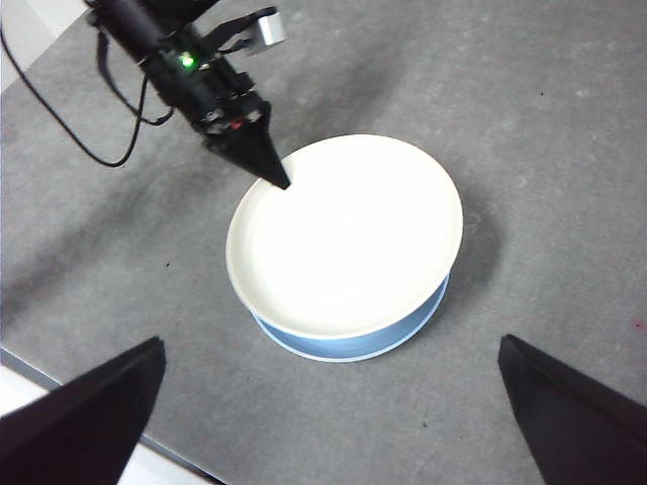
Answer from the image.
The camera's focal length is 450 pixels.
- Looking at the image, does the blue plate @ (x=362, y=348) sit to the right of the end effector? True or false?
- True.
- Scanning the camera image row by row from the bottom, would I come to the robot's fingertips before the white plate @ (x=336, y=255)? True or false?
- True.
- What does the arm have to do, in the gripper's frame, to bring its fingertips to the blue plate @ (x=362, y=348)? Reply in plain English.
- Using the gripper's own axes, the move from the fingertips to the blue plate @ (x=362, y=348) is 2.5 cm to the right, 14.8 cm down and 21.6 cm forward.
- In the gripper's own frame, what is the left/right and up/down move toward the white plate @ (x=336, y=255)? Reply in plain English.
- It's 0.4 cm to the right and 8.4 cm down.
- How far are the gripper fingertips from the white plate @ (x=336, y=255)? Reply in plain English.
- It measures 27.8 cm.
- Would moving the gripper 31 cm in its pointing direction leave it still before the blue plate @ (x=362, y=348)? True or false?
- False.
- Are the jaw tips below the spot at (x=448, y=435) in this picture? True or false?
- False.
